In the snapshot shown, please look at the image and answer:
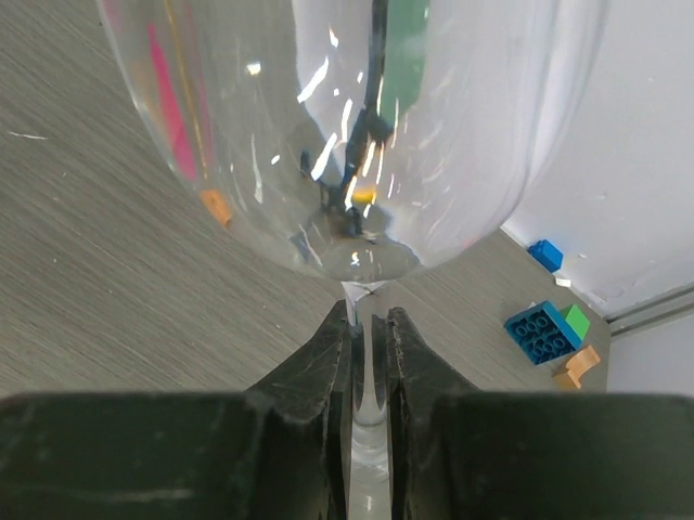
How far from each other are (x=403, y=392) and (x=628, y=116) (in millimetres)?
569

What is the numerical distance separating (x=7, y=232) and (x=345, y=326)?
0.35 m

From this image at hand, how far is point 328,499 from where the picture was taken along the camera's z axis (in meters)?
0.06

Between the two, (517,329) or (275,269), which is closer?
(275,269)

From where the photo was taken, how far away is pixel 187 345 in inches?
15.08

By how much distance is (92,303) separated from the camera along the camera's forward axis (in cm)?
36.5

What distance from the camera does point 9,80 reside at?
41.2 cm

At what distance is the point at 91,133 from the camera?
42.6 centimetres

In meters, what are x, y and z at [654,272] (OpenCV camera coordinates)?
(0.435, 0.018, 0.630)

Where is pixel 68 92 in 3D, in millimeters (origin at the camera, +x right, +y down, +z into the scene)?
(-247, -149, 434)

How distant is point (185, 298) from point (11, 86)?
0.23 m

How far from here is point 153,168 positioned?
44.0 centimetres

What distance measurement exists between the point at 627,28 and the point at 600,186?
0.634ft

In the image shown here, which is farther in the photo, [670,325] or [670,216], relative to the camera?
[670,325]

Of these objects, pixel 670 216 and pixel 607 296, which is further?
pixel 607 296

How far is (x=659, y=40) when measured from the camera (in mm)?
454

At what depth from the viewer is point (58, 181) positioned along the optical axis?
1.291 ft
